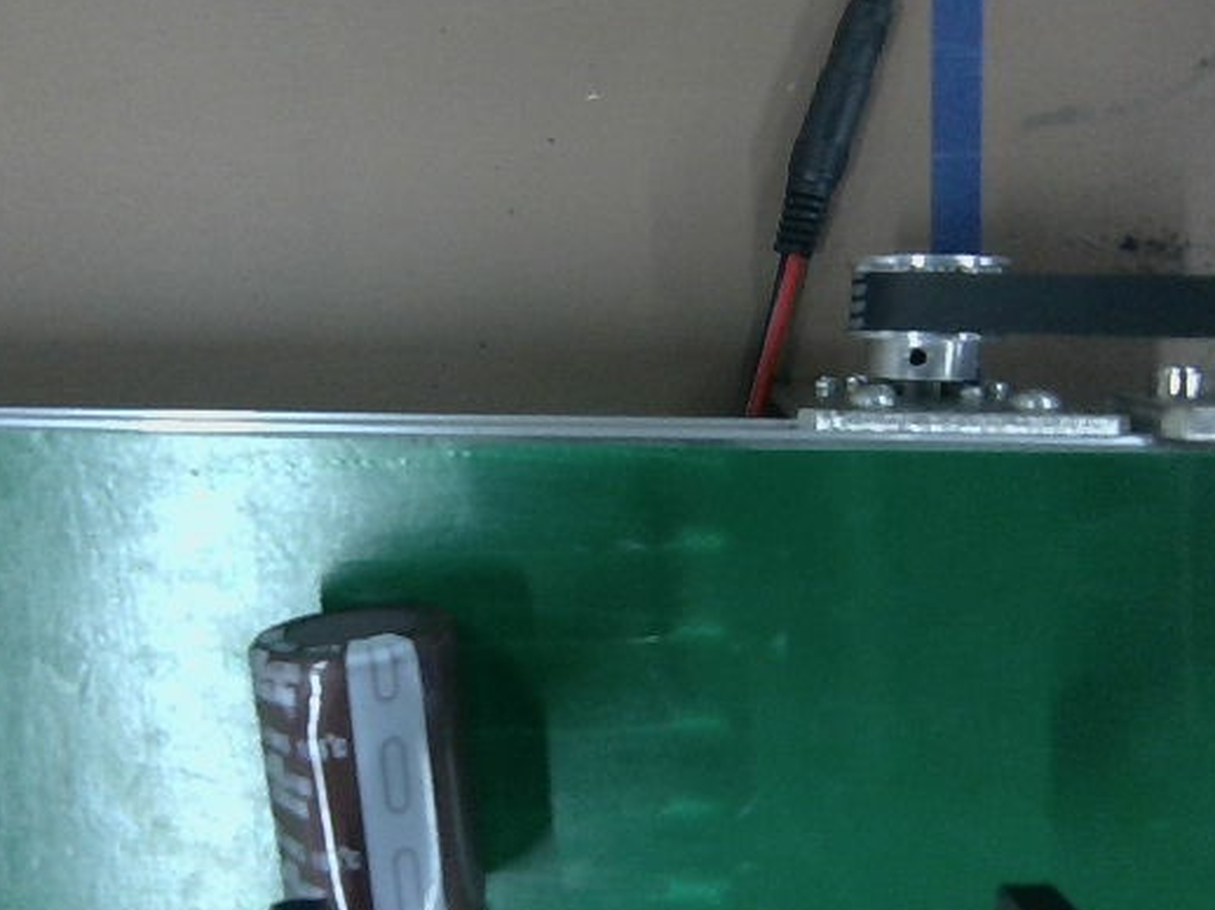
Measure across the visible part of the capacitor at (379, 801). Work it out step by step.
True size ≈ 2.9 cm
Opposite edges: (274, 815), (465, 791)
Size in pixels = √((465 - 274)² + (815 - 791)²) = 193 px
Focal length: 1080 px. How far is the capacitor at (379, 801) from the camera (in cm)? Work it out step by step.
Distance = focal length · true size / size in pixels = 1080 · 2.9 / 193 = 16.2 cm
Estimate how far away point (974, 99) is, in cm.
21.8
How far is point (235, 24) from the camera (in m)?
0.225
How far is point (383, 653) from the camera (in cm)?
15.9
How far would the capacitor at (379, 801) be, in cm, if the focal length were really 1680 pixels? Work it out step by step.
Distance = focal length · true size / size in pixels = 1680 · 2.9 / 193 = 25.2 cm
